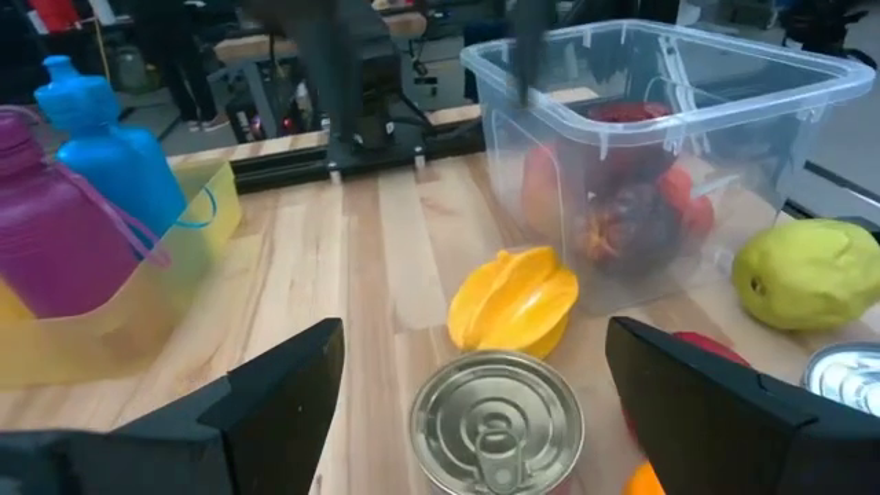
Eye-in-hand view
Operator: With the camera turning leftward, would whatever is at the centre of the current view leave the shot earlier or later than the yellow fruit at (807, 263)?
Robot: later
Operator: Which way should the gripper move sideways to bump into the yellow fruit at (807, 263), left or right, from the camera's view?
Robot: right
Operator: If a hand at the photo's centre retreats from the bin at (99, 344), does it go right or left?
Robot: right
